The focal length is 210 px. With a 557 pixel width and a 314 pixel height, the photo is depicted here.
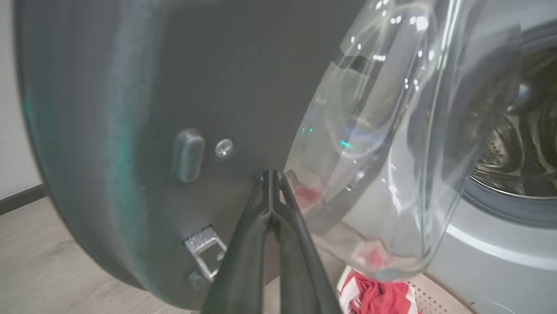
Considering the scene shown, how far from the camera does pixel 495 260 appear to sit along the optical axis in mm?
408

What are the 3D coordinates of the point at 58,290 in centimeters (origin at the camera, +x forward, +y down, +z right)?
(44.7, 31.3, -48.6)

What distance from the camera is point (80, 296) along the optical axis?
1.471 feet

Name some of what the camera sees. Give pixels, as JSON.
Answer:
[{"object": "small metal latch", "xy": [204, 253]}]

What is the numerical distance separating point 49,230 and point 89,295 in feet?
0.823

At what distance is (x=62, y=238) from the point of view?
1.795ft

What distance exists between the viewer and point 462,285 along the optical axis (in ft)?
1.570

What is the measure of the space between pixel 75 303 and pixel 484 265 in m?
0.880

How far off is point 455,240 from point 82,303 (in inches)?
32.36

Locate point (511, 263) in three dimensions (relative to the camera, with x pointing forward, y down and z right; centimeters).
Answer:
(39.2, 22.4, 46.7)

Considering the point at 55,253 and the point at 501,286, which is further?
the point at 55,253

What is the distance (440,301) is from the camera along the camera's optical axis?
448mm

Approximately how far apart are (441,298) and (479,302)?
4.83 inches

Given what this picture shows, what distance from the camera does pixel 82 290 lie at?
459mm

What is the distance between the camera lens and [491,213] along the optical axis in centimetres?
40.3

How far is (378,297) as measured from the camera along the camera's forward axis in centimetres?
43.7
